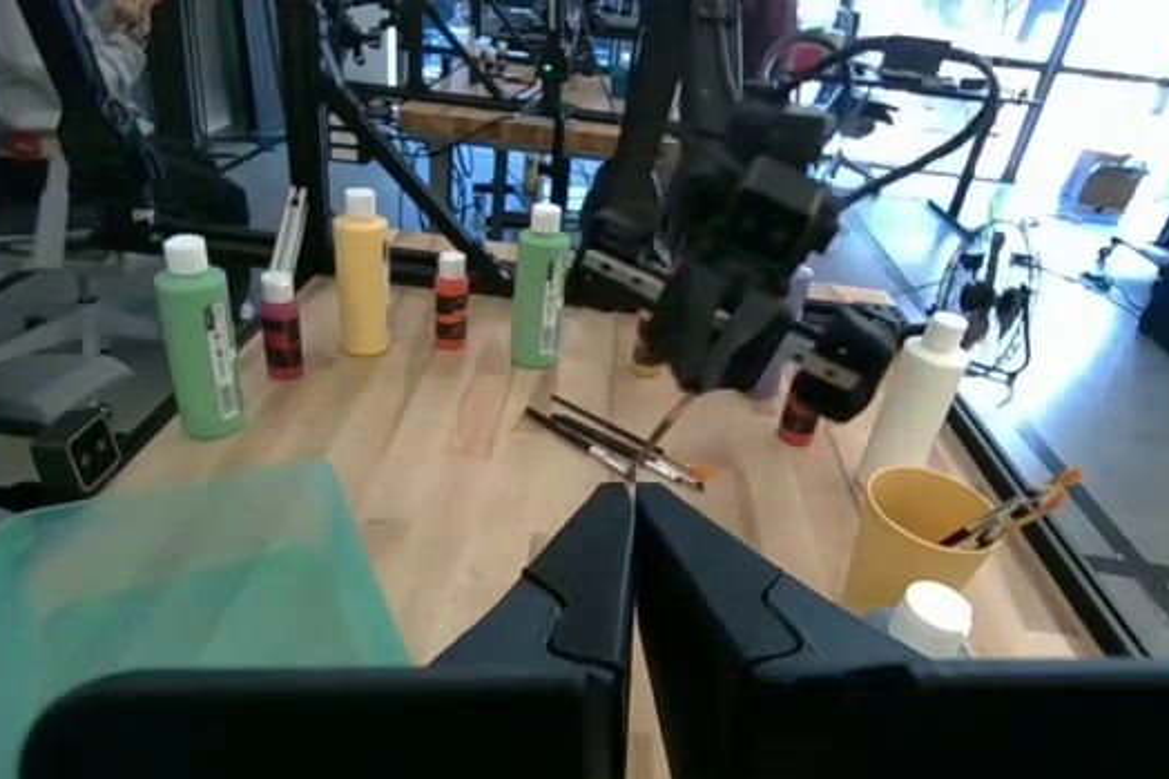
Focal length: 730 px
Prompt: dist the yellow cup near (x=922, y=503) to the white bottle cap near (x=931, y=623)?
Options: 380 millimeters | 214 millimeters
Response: 214 millimeters

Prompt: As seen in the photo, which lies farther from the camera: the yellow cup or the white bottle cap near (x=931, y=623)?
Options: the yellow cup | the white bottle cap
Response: the yellow cup

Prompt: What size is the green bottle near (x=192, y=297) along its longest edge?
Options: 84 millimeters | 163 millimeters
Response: 163 millimeters

